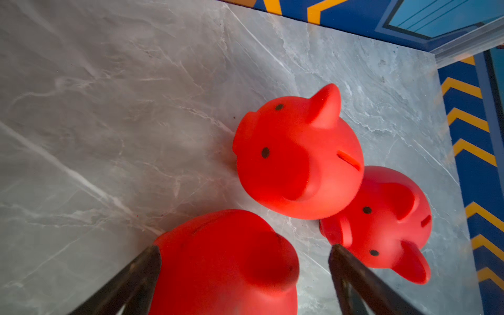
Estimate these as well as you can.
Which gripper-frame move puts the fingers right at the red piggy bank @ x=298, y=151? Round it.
3 cm to the right / 4 cm up / 4 cm forward
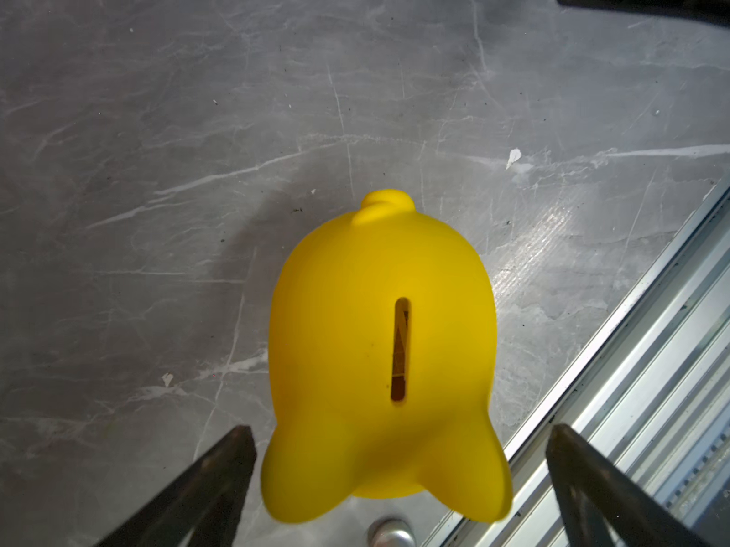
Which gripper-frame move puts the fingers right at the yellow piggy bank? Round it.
1 cm to the left / 2 cm up / 1 cm forward
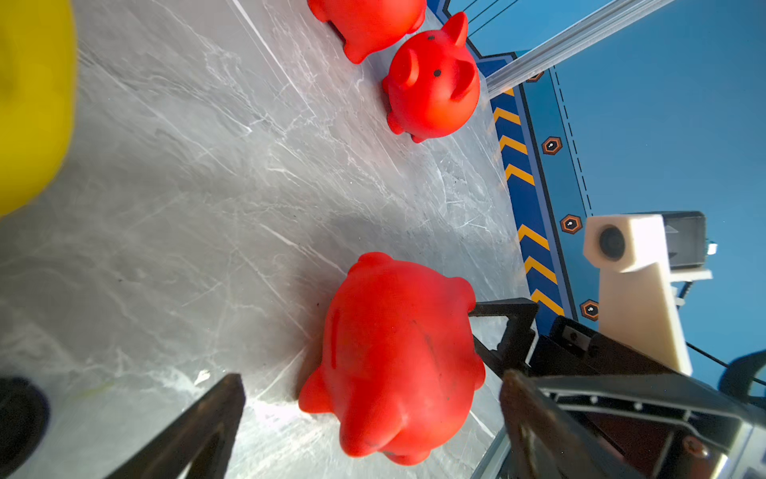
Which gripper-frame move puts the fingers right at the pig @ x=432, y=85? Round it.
6 cm to the right / 9 cm up / 25 cm forward
